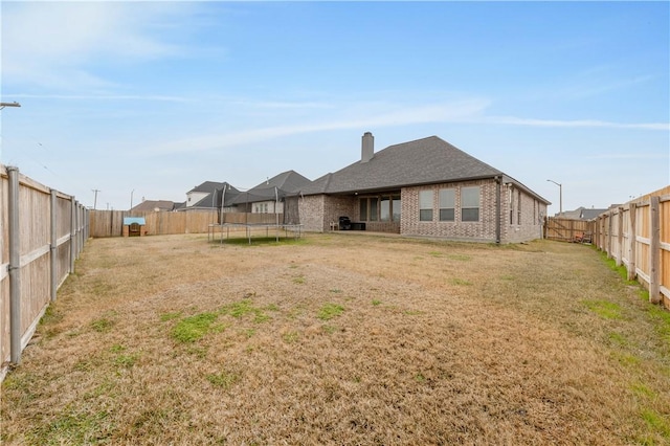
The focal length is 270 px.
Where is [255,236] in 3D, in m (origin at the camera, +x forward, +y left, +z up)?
(18.11, 5.29, -0.88)

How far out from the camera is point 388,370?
2418mm

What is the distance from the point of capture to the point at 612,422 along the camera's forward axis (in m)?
1.80

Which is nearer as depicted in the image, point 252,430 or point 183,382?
point 252,430

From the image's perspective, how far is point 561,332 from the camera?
10.7 feet

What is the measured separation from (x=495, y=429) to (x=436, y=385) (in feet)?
1.66

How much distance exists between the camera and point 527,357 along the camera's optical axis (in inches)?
104

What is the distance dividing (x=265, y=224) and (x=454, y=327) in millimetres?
11863

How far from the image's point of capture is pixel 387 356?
2.65 metres

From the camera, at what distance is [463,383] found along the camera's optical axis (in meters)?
2.22

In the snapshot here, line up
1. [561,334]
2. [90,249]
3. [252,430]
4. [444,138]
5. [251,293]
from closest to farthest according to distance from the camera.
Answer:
1. [252,430]
2. [561,334]
3. [251,293]
4. [90,249]
5. [444,138]

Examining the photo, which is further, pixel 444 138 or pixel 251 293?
pixel 444 138

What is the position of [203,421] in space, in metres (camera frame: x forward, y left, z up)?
(1.81, 0.88, -1.33)

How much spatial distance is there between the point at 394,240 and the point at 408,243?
5.06 feet

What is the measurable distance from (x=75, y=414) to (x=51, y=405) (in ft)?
0.85

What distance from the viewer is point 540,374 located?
2.37m

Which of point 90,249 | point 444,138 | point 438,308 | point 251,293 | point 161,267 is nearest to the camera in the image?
point 438,308

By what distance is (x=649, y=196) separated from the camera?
5074 mm

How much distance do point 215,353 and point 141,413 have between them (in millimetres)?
843

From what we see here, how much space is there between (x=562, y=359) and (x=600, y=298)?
3.15 m

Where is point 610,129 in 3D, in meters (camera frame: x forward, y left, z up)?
(17.62, -17.98, 6.11)

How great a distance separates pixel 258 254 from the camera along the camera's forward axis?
9367mm

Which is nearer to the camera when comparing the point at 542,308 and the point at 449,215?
the point at 542,308
